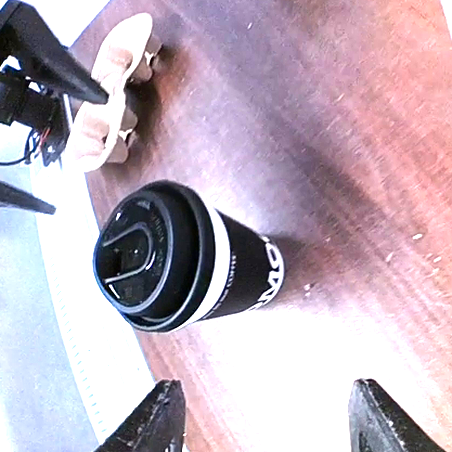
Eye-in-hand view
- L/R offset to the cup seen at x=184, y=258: left: 1.6 inches
